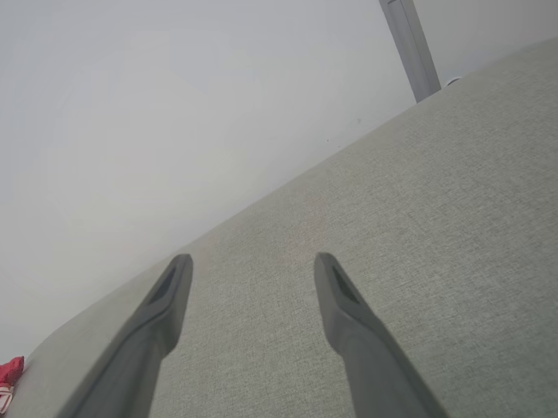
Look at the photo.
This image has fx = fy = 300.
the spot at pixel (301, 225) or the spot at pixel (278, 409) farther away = spot at pixel (301, 225)
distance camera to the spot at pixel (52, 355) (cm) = 48.3
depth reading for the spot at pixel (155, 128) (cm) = 52.4
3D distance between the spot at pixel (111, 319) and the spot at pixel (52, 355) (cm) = 18.0
